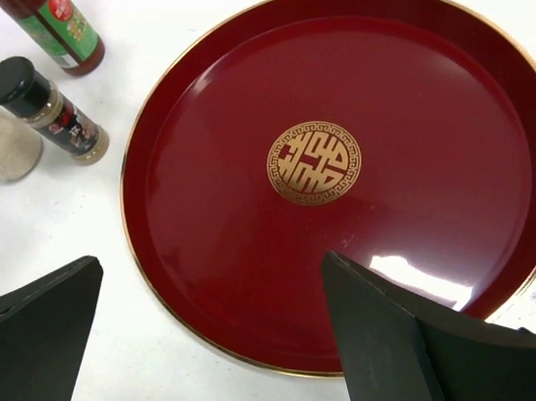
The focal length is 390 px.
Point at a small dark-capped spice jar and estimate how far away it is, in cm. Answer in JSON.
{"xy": [17, 86], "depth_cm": 27.4}
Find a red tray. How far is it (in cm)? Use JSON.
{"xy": [353, 120], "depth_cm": 29.6}
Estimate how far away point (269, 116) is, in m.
0.319
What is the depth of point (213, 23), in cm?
37.8
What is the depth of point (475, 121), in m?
0.268
